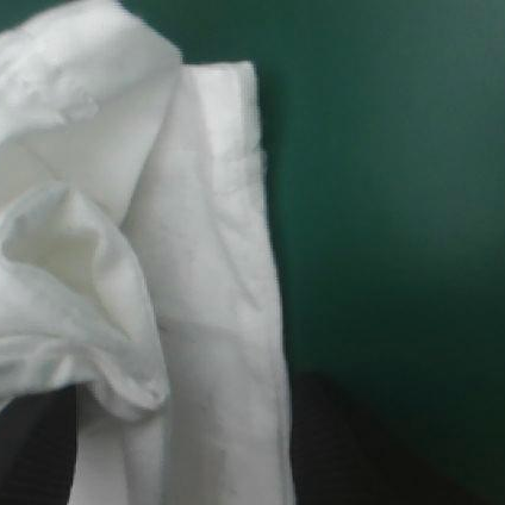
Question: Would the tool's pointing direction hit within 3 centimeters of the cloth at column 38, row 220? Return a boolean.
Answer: False

